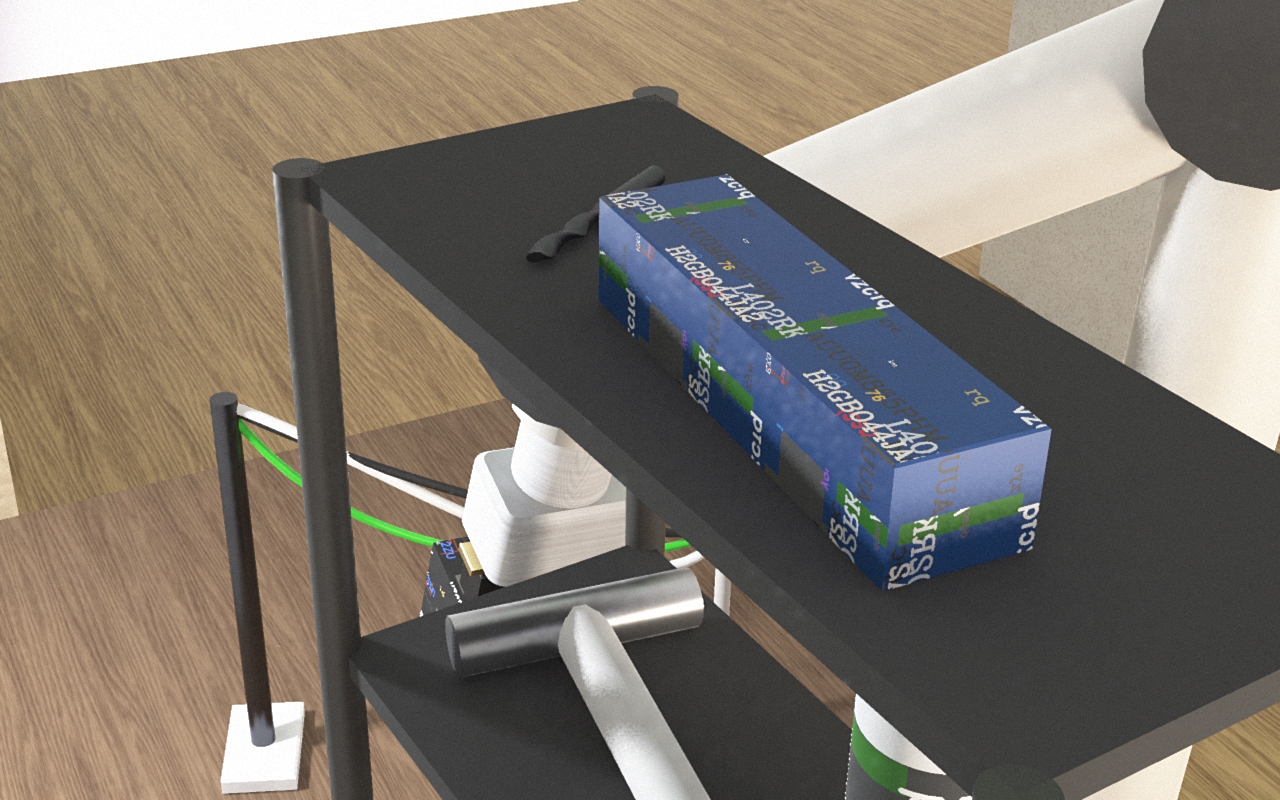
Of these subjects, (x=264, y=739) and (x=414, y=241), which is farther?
(x=264, y=739)

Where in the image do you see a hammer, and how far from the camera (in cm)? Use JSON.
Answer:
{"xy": [597, 663], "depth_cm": 73.0}

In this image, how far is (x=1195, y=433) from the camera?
1.667 ft

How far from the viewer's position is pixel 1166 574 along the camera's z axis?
44.8cm

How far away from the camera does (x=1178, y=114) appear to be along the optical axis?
0.69 meters

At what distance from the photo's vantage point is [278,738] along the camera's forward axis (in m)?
1.39

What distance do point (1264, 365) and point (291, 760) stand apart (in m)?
0.87

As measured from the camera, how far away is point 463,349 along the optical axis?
363.7 centimetres

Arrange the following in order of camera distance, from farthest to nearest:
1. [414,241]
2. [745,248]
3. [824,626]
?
[414,241]
[745,248]
[824,626]

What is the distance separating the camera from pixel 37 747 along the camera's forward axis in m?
1.40

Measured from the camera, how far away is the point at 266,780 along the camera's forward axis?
1.35 m

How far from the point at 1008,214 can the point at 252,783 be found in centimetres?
83.5

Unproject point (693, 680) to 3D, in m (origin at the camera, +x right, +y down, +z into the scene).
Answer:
(0.023, 0.121, 0.760)

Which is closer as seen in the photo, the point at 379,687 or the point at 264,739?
the point at 379,687

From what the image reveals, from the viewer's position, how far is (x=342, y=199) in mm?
639

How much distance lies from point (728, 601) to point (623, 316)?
825 mm

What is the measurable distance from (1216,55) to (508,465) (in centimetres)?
44.5

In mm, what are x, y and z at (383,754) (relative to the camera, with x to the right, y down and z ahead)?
(-202, 280, 1395)
